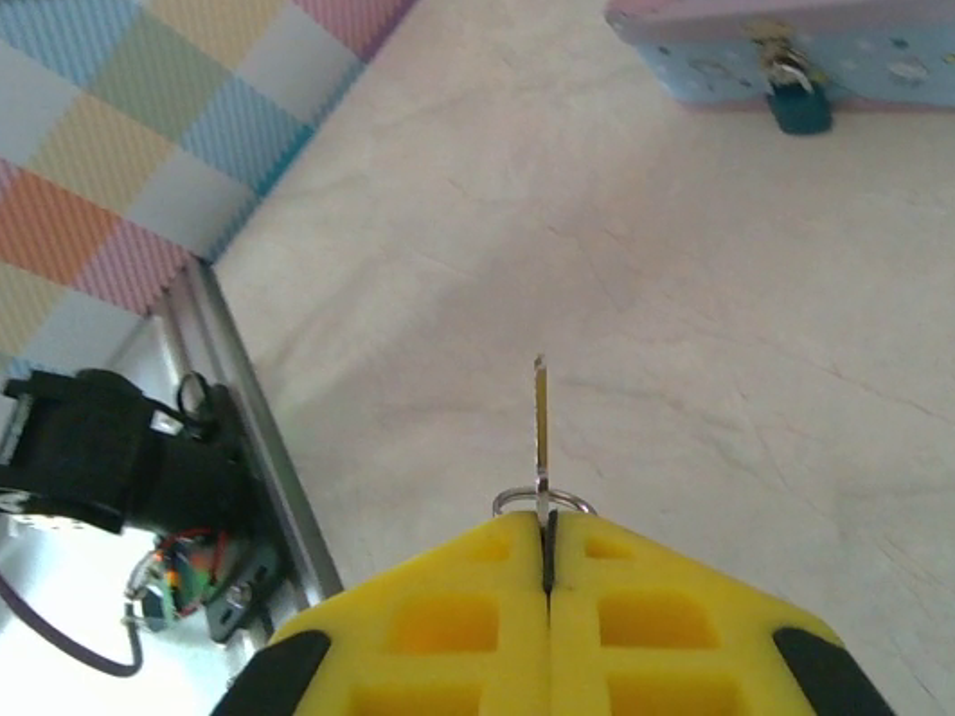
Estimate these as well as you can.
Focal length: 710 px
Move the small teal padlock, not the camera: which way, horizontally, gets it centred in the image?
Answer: left
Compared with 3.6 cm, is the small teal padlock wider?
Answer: no
